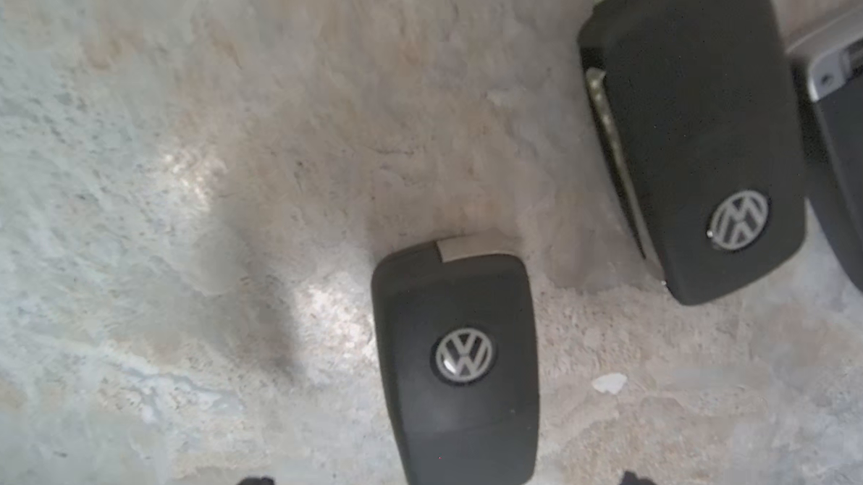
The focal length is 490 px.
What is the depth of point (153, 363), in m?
0.10
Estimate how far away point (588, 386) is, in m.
0.13
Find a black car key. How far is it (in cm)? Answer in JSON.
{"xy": [450, 290], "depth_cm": 9.2}
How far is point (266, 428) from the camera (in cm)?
11.6
